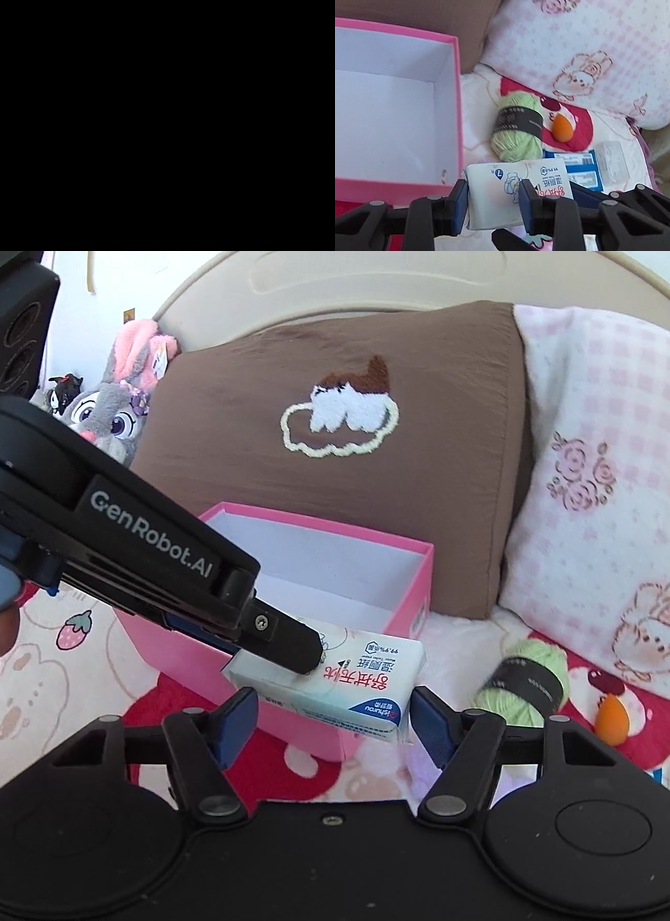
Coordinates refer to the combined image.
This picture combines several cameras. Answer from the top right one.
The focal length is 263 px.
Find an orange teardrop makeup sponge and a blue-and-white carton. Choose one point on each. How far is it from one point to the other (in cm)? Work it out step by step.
Orange teardrop makeup sponge: at (562, 128), depth ~ 47.1 cm
Blue-and-white carton: at (578, 166), depth ~ 44.7 cm
Difference in the image plane ~ 7.1 cm
Depth difference = 47.1 - 44.7 = 2.4 cm
Distance = sqrt(difference in the image plane**2 + depth difference**2) = sqrt(7.1**2 + 2.4**2) = 7.5 cm
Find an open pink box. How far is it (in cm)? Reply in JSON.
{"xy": [356, 181], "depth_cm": 20.1}
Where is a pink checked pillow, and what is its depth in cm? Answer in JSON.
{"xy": [613, 14], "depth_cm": 38.3}
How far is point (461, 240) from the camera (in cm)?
32.5
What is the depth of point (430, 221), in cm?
8.2
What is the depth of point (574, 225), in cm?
7.9
